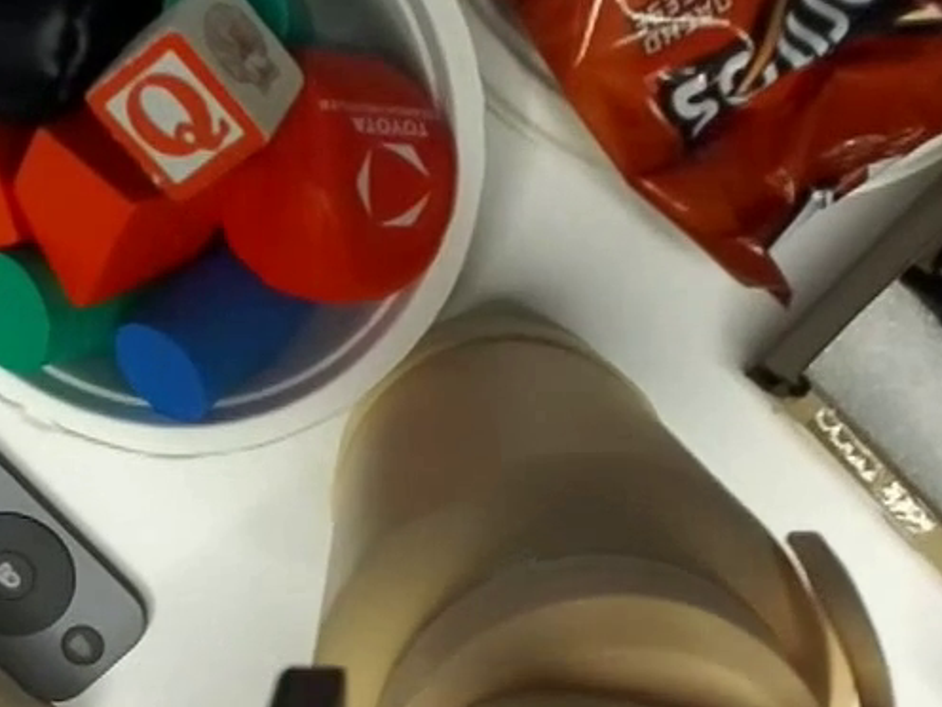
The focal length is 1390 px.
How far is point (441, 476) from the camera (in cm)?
24.5
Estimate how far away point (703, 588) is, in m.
0.20
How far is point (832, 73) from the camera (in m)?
0.35
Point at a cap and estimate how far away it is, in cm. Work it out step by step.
Pixel: (339, 204)
Edges: (288, 292), (413, 81)
Span in pixels = √((413 − 288)² + (292 − 81)²) = 245 px
Actual span ≈ 5.8 cm
Distance from the camera = focal length × actual span / span in pixels = 1390 × 5.8 / 245 = 32.9 cm
